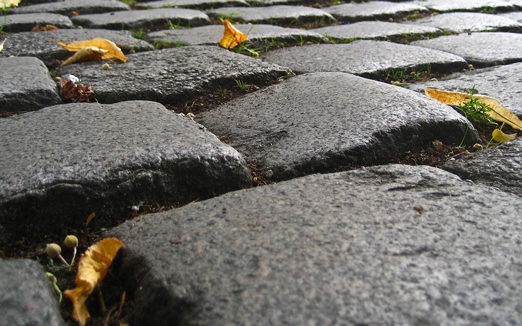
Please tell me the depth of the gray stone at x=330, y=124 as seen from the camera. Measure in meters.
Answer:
Around 0.447 metres
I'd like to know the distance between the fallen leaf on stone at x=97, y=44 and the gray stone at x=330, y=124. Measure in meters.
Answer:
Around 0.246 metres
